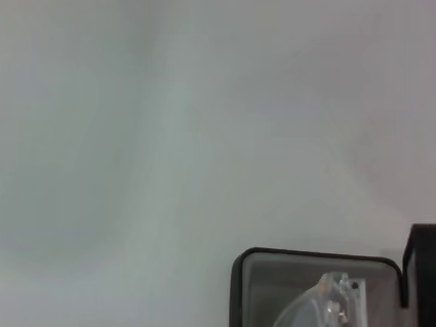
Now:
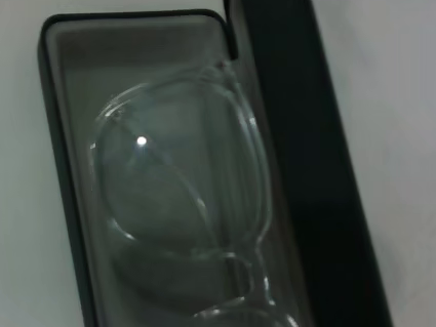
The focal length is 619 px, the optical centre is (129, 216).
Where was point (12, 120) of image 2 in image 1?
[201, 310]
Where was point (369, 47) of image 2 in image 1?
out of view
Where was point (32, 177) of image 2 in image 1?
out of view
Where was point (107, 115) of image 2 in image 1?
[281, 323]
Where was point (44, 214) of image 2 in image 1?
out of view
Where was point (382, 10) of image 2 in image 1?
out of view
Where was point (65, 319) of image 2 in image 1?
out of view
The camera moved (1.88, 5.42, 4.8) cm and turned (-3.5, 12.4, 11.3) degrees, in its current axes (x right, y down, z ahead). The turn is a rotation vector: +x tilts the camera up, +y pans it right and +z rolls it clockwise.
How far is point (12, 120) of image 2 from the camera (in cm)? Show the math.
In image 1: (201, 310)
Lens distortion: small
Corrected for the turn = (201, 310) rotated by (3.5, -12.4, -11.3) degrees = (80, 269)
Disparity in y = 269 - 120 = 149 px
Pixels from centre = 269 - 216 = 53 px
Depth = (focal length * move down - pixels from centre * move ahead) / disparity = (619 * 5.42 - 53 * 4.8) / 149 = (3354.98 - 254.4) / 149 = 3100.58 / 149 = 20.8 cm
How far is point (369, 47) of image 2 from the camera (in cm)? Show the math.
In image 1: out of view, so can't triangulate
Estimated depth ~ 24.5 cm
